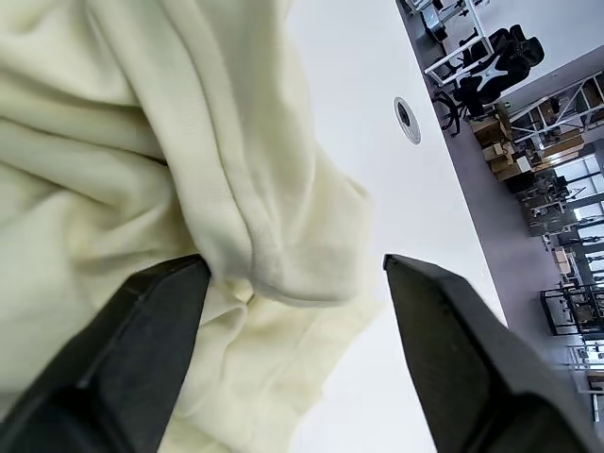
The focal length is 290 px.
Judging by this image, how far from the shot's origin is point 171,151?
0.267 ft

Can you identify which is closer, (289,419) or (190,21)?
(190,21)

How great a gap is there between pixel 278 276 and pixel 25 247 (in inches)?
2.65

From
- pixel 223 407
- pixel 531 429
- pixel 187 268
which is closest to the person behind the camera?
pixel 531 429

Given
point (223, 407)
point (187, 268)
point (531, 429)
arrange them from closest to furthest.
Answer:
point (531, 429) → point (187, 268) → point (223, 407)

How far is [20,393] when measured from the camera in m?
0.066

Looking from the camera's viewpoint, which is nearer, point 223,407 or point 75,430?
point 75,430

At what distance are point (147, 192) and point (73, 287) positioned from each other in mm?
33

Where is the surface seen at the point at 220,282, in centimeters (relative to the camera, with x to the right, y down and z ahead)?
(-2.7, 1.3, 9.5)

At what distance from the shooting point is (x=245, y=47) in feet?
0.274

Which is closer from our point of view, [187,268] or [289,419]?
[187,268]

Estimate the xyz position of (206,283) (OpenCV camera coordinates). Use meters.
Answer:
(-0.029, 0.013, 0.088)

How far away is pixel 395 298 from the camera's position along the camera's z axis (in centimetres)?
9.1

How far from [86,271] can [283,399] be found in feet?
0.303

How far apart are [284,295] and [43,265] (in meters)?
0.066

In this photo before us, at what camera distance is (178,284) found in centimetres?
7.4

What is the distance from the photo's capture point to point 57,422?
0.155 ft

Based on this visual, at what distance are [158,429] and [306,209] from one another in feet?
0.243

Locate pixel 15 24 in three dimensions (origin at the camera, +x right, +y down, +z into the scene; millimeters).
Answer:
(-83, -63, 78)

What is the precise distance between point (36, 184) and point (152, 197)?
0.030 meters

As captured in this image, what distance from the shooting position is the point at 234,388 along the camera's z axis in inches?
4.27

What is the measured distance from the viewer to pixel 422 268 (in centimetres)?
7.8

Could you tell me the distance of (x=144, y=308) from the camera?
61 millimetres
